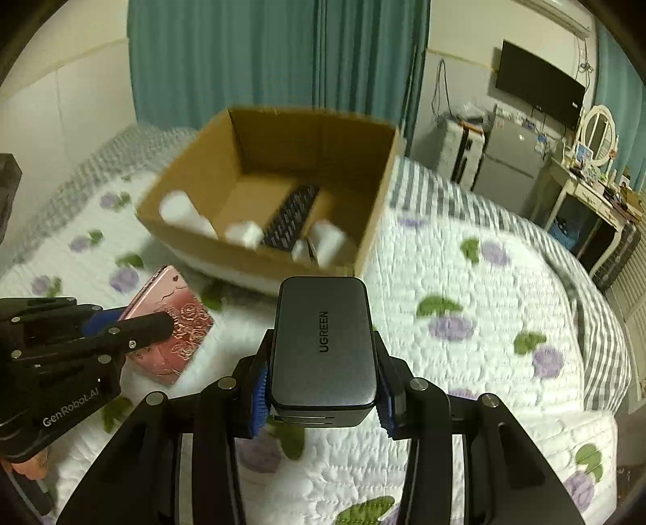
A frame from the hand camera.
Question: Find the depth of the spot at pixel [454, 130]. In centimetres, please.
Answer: 119.3 cm

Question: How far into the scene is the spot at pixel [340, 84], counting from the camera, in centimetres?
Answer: 169.4 cm

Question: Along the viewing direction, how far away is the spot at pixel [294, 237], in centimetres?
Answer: 24.8 cm

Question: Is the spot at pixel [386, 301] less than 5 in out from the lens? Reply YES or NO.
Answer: NO

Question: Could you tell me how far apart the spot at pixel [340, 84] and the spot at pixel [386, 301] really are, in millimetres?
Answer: 2177 mm

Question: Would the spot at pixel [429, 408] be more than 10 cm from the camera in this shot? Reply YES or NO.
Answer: NO

